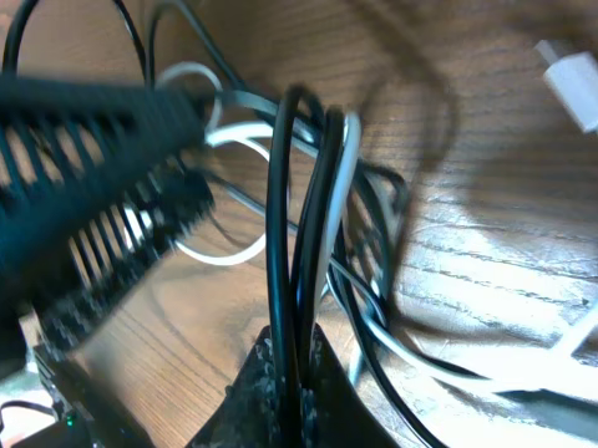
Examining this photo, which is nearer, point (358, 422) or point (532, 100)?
point (358, 422)

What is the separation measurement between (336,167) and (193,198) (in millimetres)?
67

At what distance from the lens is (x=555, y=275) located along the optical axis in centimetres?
10.9

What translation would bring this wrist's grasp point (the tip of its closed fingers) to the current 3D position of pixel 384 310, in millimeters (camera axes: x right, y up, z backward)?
(35, 3, -52)

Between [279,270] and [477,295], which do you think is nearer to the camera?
[279,270]

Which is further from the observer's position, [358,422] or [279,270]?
[279,270]

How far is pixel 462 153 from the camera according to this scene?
0.385ft

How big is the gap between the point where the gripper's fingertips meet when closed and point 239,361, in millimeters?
138

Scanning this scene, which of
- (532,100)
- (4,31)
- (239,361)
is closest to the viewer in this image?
(532,100)

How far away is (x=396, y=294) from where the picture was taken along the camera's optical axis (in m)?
0.143

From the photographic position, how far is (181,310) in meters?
0.255

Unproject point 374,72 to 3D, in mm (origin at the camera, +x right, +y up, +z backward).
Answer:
(24, 48, -129)

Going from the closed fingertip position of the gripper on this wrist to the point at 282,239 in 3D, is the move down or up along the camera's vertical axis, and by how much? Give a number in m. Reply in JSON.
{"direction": "up", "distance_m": 0.031}

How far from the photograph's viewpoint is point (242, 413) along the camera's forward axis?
2.39 inches

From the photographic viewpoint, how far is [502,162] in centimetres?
11.1

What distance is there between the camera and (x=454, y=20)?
11.0 centimetres

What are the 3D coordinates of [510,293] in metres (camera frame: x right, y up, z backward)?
(0.060, -0.020, -0.117)

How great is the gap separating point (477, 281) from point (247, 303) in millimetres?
116

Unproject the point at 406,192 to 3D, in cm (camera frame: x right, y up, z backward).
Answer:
(3.4, 1.0, -13.2)

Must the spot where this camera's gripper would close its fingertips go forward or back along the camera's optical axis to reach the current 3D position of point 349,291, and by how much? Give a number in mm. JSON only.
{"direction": "forward", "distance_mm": 55}

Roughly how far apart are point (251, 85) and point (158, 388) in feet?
0.827

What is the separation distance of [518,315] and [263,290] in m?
0.110

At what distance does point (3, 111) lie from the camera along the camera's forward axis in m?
0.084

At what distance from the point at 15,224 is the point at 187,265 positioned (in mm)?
162

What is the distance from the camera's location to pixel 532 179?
0.107 m

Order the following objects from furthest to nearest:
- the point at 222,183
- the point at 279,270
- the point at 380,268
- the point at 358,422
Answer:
the point at 222,183 → the point at 380,268 → the point at 279,270 → the point at 358,422
